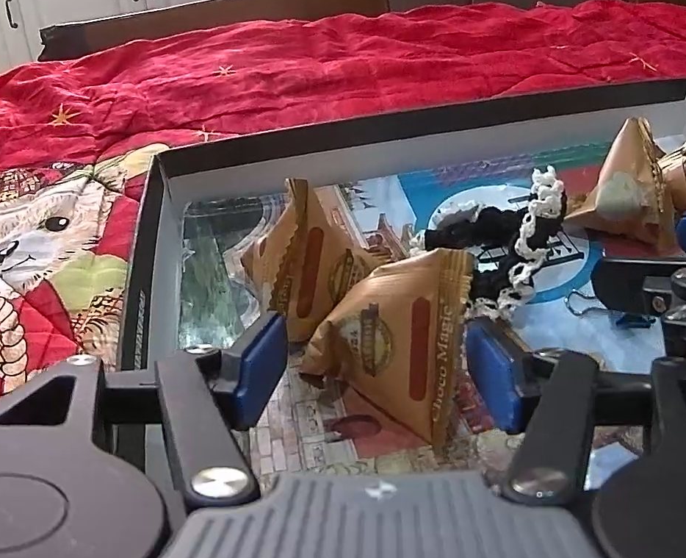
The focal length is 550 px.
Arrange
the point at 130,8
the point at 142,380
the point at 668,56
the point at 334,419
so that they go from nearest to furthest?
the point at 142,380 → the point at 334,419 → the point at 668,56 → the point at 130,8

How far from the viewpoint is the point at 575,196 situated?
0.24m

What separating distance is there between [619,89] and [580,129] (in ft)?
0.12

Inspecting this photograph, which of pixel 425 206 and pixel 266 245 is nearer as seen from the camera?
pixel 266 245

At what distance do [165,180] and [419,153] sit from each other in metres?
0.12

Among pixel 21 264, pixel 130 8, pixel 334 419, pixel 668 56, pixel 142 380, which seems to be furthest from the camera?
pixel 130 8

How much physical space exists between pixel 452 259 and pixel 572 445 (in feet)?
0.29

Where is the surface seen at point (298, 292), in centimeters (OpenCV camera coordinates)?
(-1.5, 0.4, 18.1)

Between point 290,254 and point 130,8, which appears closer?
point 290,254

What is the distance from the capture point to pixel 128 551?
0.170 ft

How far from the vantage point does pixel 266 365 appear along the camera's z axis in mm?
123

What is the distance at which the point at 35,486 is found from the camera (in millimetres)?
60

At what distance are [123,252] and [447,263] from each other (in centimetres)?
16.6

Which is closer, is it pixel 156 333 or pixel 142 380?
pixel 142 380

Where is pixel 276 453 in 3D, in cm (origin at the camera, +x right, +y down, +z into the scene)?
(-2.1, 5.5, 16.5)

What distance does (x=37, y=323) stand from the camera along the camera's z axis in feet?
0.72

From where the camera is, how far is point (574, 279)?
0.21m

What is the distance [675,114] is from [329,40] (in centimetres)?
28.6

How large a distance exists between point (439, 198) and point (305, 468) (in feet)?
0.48

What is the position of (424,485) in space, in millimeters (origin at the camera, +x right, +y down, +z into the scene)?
(10, 26, 65)

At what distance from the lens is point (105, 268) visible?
0.797ft

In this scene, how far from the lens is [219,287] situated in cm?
22.0

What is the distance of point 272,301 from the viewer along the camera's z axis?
176 mm
